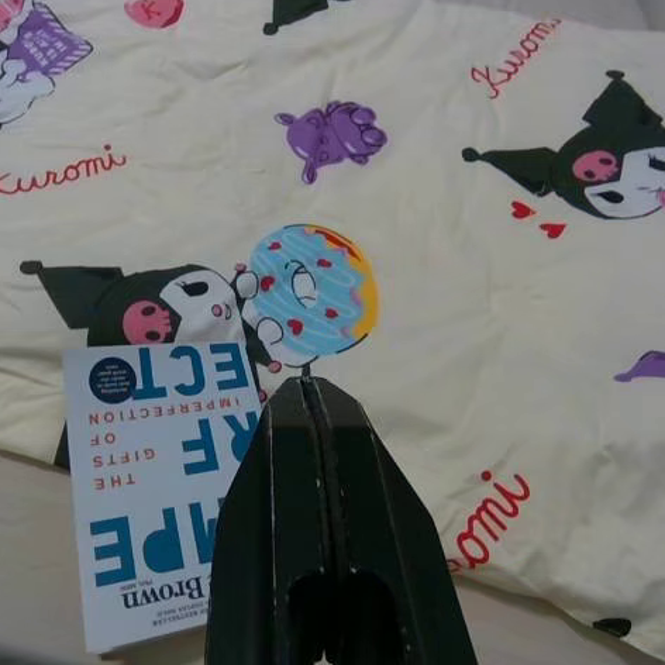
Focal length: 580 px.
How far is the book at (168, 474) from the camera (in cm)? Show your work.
Actual size ≈ 19.4 cm
Edge pixels: (158, 344), (181, 630)
Size in the image = √((181 − 158)² + (630 − 344)²) = 287 px
Distance = focal length × actual size ÷ size in the image = 580 × 19.4 ÷ 287 = 39.2 cm
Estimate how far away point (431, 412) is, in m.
0.433
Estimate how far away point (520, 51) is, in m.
0.648
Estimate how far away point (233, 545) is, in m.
0.073
